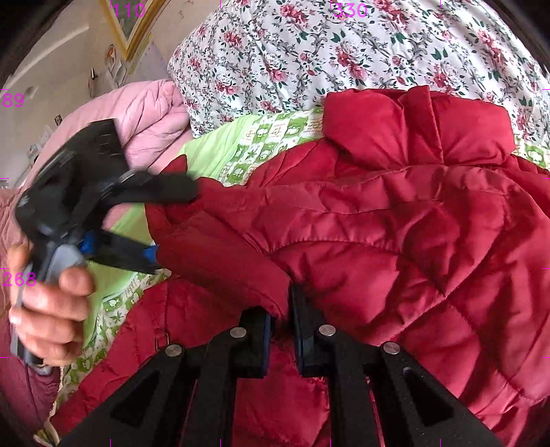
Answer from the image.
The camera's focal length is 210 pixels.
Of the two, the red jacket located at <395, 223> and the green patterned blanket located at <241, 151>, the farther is the green patterned blanket.
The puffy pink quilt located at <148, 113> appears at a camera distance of 439 mm.
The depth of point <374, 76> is 225 mm.
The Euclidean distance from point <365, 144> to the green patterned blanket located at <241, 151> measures 278 mm.
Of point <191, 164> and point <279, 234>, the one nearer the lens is point <279, 234>.
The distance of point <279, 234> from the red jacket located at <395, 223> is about 81 mm.
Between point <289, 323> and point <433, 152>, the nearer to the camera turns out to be point <289, 323>.
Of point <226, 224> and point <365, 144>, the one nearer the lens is point <226, 224>.
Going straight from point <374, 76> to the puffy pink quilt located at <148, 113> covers 559 mm.
